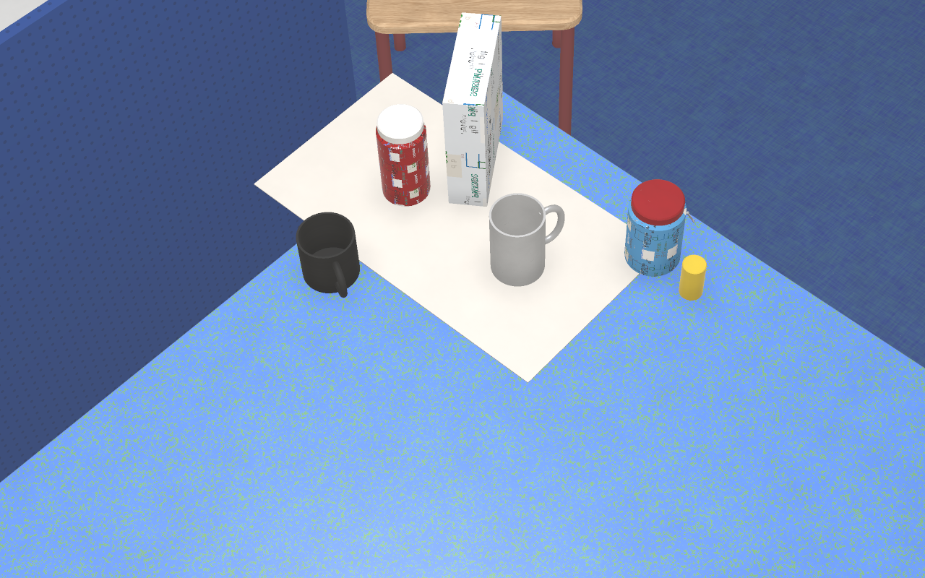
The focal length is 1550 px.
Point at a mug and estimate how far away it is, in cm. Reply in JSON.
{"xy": [522, 251], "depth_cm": 208.4}
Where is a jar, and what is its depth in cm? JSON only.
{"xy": [655, 227], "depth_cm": 206.1}
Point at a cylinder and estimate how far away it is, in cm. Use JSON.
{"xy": [692, 277], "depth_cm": 208.3}
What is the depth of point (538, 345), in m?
2.09
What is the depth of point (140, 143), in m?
2.38
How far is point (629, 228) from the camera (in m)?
2.10
